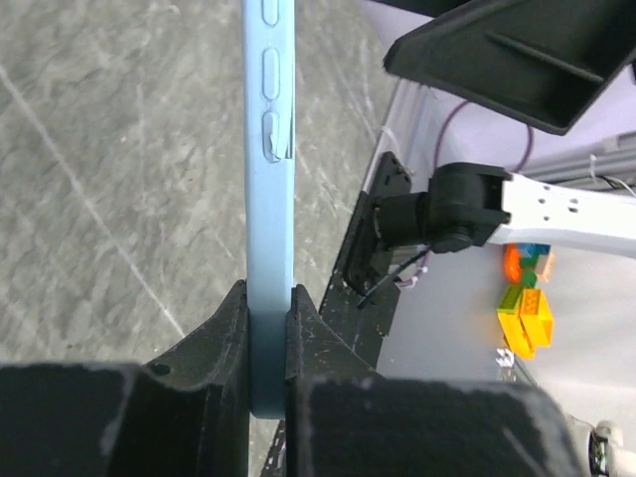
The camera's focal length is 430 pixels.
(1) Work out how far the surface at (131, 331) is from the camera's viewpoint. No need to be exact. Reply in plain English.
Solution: Measured from the camera, the surface at (131, 331) is 0.30 m away.
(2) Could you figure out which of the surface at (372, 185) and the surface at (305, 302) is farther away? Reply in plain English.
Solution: Of the surface at (372, 185) and the surface at (305, 302), the more distant from the viewpoint is the surface at (372, 185).
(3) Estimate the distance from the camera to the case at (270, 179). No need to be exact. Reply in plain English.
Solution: Along the camera's viewing axis, the case at (270, 179) is 0.10 m out.
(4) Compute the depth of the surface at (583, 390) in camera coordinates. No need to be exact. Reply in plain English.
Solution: The surface at (583, 390) is at a depth of 2.09 m.
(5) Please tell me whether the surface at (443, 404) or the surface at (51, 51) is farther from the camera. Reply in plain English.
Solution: Looking at the surface at (443, 404) and the surface at (51, 51), the one further back is the surface at (51, 51).
